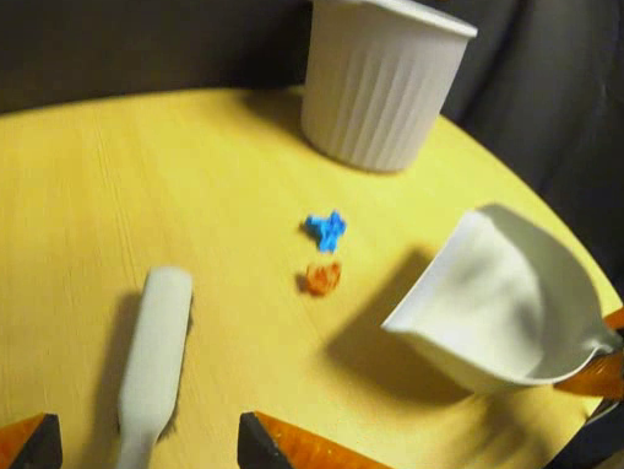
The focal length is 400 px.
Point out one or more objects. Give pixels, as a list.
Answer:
- broom (142,403)

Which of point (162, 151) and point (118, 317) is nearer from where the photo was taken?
point (118, 317)

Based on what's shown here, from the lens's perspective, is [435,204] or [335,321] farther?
[435,204]

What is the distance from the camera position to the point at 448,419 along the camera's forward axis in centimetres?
32.5

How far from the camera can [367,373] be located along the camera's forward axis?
33.4cm

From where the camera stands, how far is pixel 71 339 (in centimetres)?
26.1

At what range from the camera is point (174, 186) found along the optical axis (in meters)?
0.43

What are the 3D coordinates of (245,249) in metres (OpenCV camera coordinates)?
(-0.067, 0.017, 0.392)

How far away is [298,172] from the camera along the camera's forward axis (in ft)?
1.71

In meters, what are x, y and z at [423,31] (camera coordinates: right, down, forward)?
(0.154, -0.247, 0.383)

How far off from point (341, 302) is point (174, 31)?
1.460 ft

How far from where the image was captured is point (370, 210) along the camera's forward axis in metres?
0.51

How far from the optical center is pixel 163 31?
0.45 meters

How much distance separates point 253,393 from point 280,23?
57.0 centimetres

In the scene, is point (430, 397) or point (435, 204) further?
point (435, 204)

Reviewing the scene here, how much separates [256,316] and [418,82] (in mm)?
368

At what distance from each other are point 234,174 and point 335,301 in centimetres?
21.7

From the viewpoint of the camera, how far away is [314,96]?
520mm
